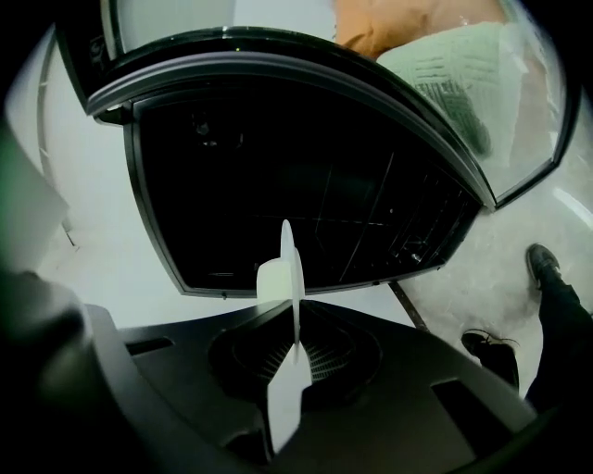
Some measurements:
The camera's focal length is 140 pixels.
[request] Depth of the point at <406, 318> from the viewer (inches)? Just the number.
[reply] 18.9
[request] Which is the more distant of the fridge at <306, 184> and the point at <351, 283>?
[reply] fridge at <306, 184>
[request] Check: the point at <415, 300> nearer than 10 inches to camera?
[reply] No.
